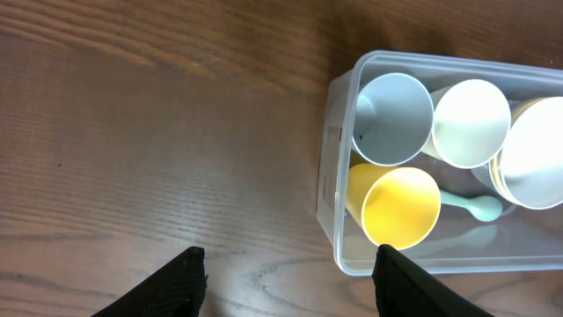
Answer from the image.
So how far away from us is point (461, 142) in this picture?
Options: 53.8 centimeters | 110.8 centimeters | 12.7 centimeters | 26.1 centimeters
26.1 centimeters
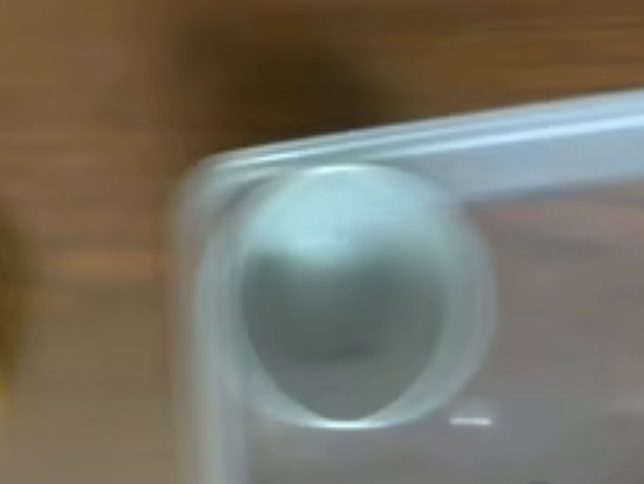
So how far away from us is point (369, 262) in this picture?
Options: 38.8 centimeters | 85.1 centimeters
38.8 centimeters
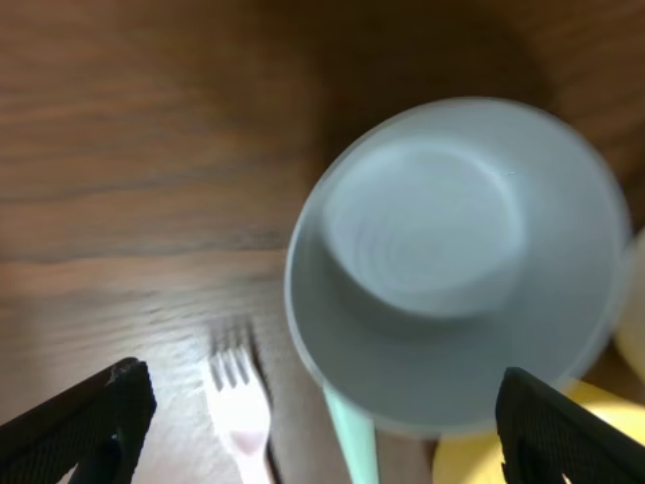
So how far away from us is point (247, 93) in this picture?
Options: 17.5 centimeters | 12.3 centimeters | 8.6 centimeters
17.5 centimeters
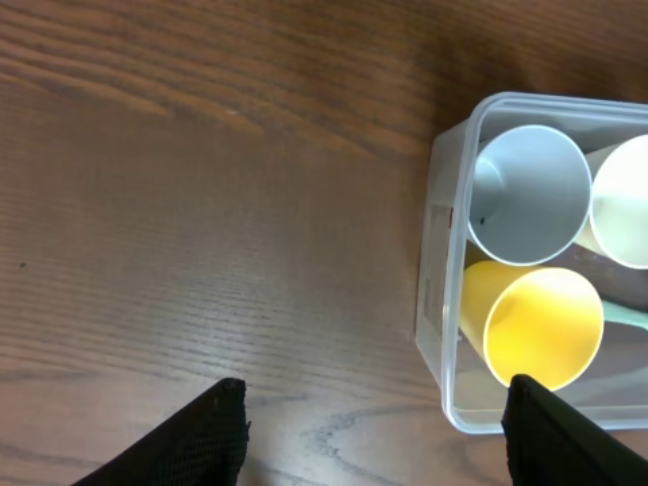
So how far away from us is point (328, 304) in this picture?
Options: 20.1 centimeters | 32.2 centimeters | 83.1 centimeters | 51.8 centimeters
32.2 centimeters
